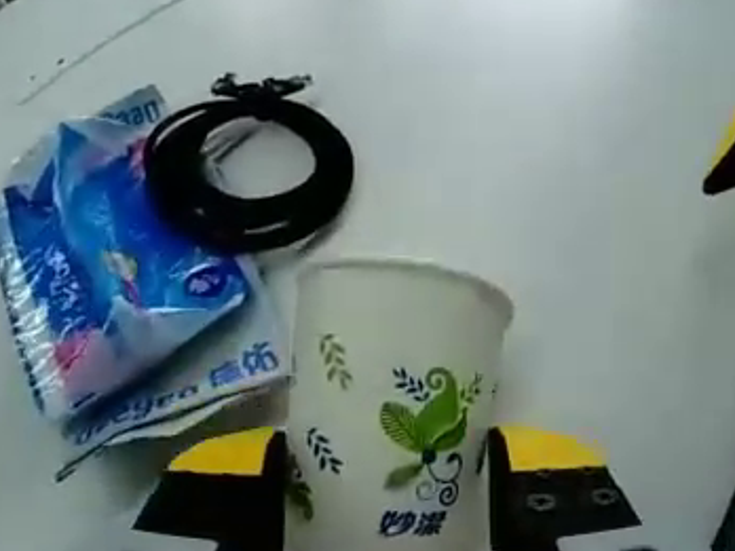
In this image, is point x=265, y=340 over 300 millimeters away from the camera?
No.
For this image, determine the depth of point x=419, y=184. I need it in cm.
21.3 centimeters.
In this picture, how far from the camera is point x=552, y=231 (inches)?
7.6 inches.
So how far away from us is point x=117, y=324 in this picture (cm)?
13.2 centimeters.
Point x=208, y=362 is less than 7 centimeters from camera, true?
No.
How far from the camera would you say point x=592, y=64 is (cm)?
26.3 centimeters.
